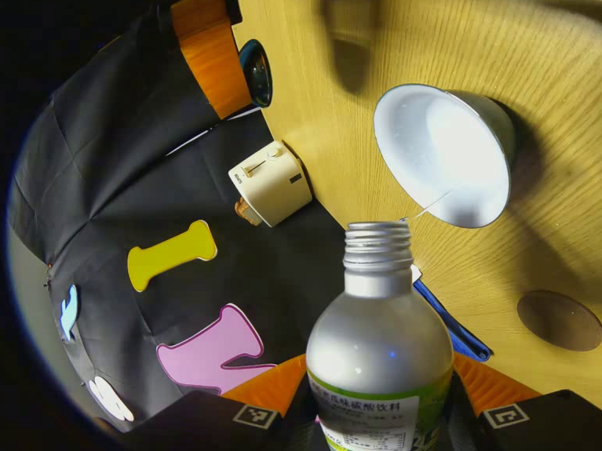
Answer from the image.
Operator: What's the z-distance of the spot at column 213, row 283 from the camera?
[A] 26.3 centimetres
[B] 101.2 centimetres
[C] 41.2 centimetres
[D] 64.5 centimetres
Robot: D
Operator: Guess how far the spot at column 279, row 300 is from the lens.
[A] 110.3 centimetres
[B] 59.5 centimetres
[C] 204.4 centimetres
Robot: B
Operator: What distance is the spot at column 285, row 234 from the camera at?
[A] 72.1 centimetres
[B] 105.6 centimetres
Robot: A
